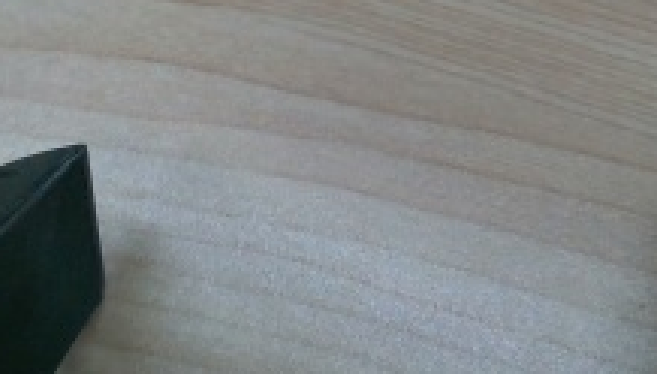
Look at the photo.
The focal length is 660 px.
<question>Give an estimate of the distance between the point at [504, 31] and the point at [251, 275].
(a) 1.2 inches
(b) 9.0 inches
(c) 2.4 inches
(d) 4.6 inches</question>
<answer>c</answer>
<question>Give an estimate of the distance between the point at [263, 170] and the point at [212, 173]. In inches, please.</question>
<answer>0.3 inches</answer>
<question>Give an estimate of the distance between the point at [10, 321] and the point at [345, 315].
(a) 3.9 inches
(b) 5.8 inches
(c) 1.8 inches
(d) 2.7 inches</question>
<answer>c</answer>
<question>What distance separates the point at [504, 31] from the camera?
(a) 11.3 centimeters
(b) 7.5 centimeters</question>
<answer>a</answer>
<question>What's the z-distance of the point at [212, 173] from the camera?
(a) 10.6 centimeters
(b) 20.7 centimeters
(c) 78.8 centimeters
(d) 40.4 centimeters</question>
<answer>a</answer>
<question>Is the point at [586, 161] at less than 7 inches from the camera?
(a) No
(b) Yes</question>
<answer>b</answer>
